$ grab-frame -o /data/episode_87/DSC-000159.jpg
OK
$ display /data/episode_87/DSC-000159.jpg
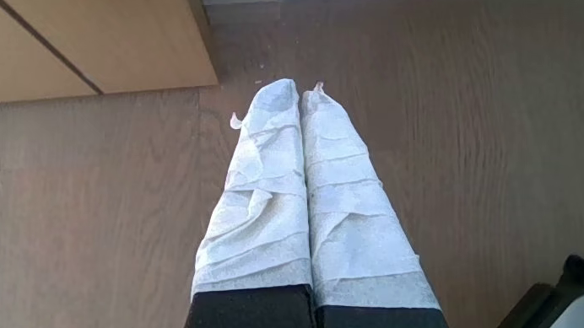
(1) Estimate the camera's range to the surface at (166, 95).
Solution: 71.7 centimetres or so.
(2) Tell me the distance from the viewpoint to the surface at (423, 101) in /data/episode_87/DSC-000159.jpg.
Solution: Somewhere near 71.9 centimetres.
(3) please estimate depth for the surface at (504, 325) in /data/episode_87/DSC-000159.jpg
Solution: 63.3 centimetres.
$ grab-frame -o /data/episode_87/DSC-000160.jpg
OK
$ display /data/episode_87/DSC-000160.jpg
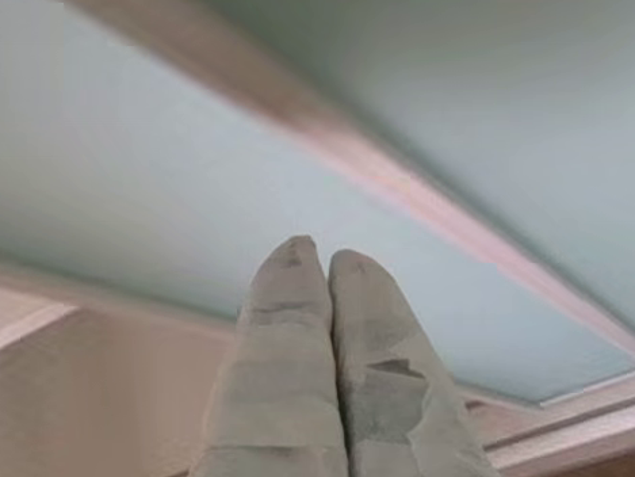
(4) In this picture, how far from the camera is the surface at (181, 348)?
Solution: The depth is 95.0 centimetres.
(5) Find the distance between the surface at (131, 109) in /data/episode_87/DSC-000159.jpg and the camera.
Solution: It's roughly 71.3 centimetres from the lens.
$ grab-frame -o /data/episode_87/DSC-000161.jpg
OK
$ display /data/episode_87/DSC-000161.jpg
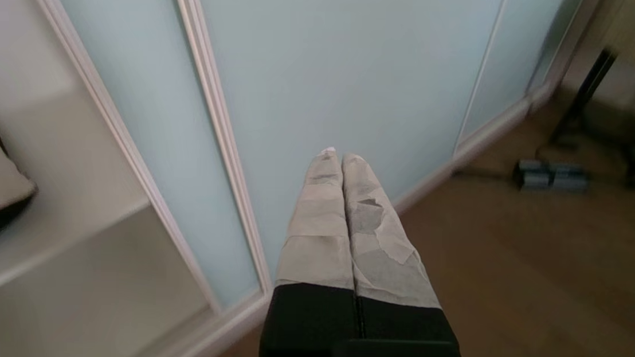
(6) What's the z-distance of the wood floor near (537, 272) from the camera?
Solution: 112.4 centimetres.
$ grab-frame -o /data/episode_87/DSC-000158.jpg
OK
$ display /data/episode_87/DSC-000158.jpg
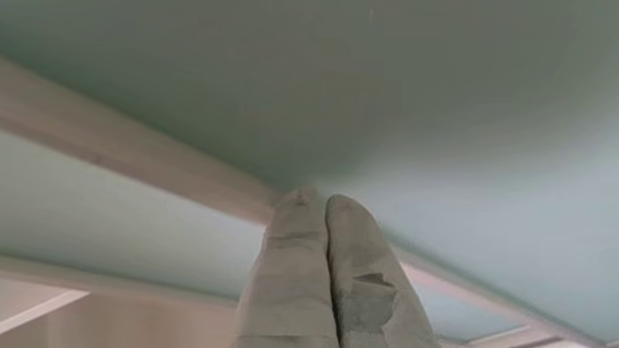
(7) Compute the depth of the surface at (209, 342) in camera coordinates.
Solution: Estimated at 91.0 centimetres.
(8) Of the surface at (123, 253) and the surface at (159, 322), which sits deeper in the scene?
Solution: The surface at (159, 322) is more distant.
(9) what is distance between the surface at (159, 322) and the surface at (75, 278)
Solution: 75.8 centimetres or so.
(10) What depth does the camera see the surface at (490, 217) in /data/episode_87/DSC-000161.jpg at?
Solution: I'd say 125.9 centimetres.
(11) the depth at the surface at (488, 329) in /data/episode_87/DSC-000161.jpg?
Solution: Around 101.7 centimetres.
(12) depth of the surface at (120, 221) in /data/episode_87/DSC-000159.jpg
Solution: The depth is 68.9 centimetres.
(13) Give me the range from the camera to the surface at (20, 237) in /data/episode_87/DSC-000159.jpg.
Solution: Close to 68.4 centimetres.
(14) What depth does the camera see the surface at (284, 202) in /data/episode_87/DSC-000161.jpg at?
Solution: 75.3 centimetres or so.
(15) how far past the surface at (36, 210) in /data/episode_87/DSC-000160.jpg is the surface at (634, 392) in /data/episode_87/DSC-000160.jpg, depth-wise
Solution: Around 51.0 centimetres deeper.
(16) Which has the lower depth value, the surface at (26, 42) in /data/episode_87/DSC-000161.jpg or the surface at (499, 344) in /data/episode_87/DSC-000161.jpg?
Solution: The nearer one is the surface at (26, 42) in /data/episode_87/DSC-000161.jpg.
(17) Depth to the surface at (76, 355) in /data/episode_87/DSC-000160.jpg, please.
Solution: It's roughly 101.8 centimetres from the lens.
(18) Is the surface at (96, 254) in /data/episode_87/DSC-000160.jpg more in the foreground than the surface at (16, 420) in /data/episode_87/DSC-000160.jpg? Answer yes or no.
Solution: yes
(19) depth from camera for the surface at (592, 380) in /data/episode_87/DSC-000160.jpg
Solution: 70.8 centimetres, roughly.
